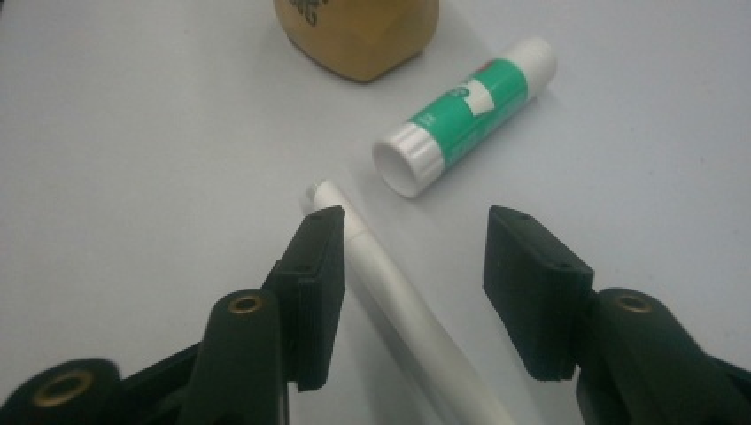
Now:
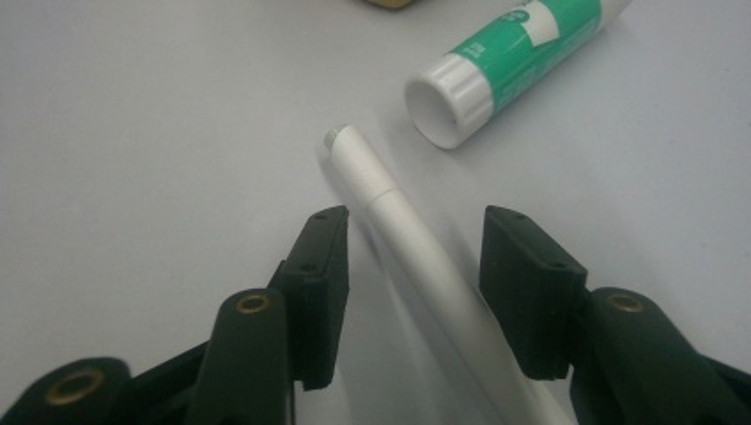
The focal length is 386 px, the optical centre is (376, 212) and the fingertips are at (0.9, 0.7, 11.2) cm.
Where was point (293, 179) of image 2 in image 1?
[280, 226]
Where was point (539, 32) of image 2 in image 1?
[477, 105]
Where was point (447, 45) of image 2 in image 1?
[407, 112]
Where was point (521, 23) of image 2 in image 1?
[463, 98]
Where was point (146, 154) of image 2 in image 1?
[150, 207]
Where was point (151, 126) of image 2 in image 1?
[154, 182]
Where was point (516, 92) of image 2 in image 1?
[462, 152]
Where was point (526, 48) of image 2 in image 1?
[468, 117]
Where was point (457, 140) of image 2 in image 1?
[417, 190]
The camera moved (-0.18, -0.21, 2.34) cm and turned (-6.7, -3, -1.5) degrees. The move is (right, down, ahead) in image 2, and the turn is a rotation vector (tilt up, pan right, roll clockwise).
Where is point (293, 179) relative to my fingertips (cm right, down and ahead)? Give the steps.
In image 1: (280, 226)
Lens distortion: small
Without the rotation = (280, 226) rotated by (6.7, 3, 1.5) degrees = (301, 179)
Shift in x = 301 - 293 = 8 px, too small to triangulate
Depth ≈ 12.2 cm
Right of the camera = (x - centre x) * depth / focal length = (293 - 376) * 12.2 / 386 = -2.6 cm
Down from the camera = (y - centre y) * depth / focal length = (179 - 212) * 12.2 / 386 = -1.0 cm
From the fingertips = (right, down, depth) - fingertips = (-2.6, -1.0, 12.2) - (0.9, 0.7, 11.2) = (-3.5, -1.7, 1.0) cm
Between the fingers? maybe
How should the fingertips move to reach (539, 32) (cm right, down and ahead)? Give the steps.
In image 1: (477, 105)
Lens distortion: small
Without the rotation = (477, 105) rotated by (6.7, 3, 1.5) degrees = (507, 56)
Shift in x = 507 - 539 = -32 px
Pixels from centre = 507 - 376 = 131 px
Depth = (focal length * move right - pixels from centre * move ahead) / shift = (386 * (-0.18) - 131 * 2.34) / (-32) = (-69.48 - 306.54) / (-32) = -376.02 / (-32) = 11.8 cm
Right of the camera = (x - centre x) * depth / focal length = (539 - 376) * 11.8 / 386 = 5.0 cm
Down from the camera = (y - centre y) * depth / focal length = (32 - 212) * 11.8 / 386 = -5.5 cm
From the fingertips = (right, down, depth) - fingertips = (5.0, -5.5, 11.8) - (0.9, 0.7, 11.2) = (4.1, -6.2, 0.6) cm
Between the fingers? no
